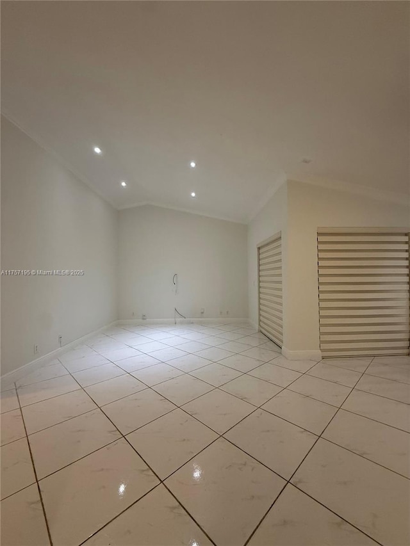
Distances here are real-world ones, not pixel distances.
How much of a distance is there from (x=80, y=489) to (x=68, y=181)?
13.4 ft

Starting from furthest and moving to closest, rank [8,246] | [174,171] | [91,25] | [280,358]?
[174,171] > [280,358] > [8,246] > [91,25]

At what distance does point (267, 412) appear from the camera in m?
1.80

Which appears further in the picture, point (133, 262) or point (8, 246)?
point (133, 262)

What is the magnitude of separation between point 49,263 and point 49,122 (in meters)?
1.87

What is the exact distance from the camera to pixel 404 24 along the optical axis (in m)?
1.25

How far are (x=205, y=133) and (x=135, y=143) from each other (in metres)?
1.18

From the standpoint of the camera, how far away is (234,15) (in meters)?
1.34

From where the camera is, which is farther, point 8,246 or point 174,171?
point 174,171

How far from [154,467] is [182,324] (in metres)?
4.45

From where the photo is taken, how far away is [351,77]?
157 cm

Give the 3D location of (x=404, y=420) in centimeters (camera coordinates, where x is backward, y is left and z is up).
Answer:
(-169, -163, -121)

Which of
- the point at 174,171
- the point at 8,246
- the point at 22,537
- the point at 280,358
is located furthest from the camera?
the point at 174,171

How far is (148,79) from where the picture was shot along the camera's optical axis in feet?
6.27

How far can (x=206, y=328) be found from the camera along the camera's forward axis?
5.18 m

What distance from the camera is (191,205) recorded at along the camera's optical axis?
552 centimetres

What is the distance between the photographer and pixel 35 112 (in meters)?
2.46

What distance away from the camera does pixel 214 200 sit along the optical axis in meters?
4.79

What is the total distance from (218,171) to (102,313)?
13.2 ft

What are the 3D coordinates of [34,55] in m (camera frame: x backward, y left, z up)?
(-1.80, 1.49, 1.90)

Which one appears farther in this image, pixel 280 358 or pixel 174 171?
pixel 174 171

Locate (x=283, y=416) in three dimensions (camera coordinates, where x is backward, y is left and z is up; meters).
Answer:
(-1.74, -0.66, -1.21)

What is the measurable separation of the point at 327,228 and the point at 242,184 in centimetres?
162
